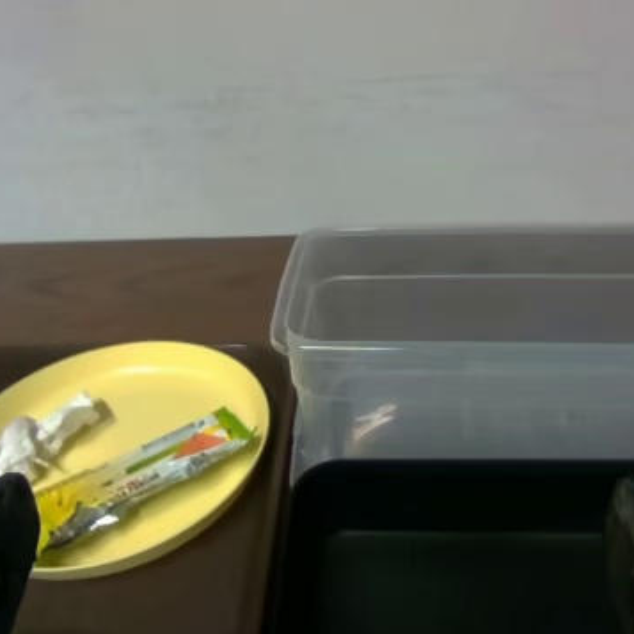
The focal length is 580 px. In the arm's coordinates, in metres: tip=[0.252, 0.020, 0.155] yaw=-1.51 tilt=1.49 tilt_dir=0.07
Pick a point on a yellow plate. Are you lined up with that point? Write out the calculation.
Yellow plate: pixel (162, 382)
Spot straight below the gripper: below the image
Error right in the image: about -0.122 m
Error up in the image: about 0.257 m
Image right, in the arm's axes = (cos(yaw), sin(yaw)) = (cos(-1.51), sin(-1.51)) = (0.061, -0.998)
Image up, in the arm's axes = (-sin(yaw), cos(yaw)) = (0.998, 0.061)
Move = error right * image right + error up * image up = -0.122 * (0.061, -0.998) + 0.257 * (0.998, 0.061) = (0.249, 0.137) m
Target = tip + move = (0.252, 0.020) + (0.249, 0.137) = (0.501, 0.157) m
Length of the move = sqrt(0.249^2 + 0.137^2) = 0.284 m
Lined up (within 0.02 m)? 0.284 >= 0.02, so no
